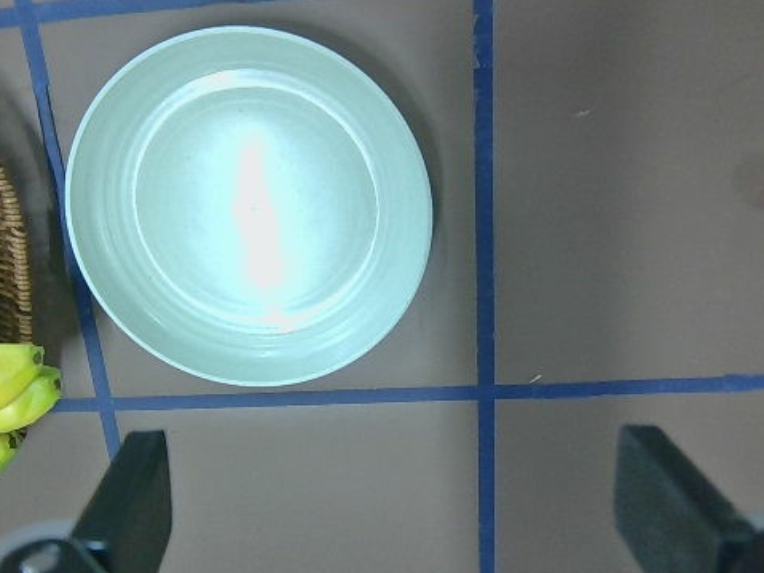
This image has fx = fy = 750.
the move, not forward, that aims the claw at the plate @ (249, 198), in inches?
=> left 2.6 and up 0.8
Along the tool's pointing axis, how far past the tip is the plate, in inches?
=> 10.1
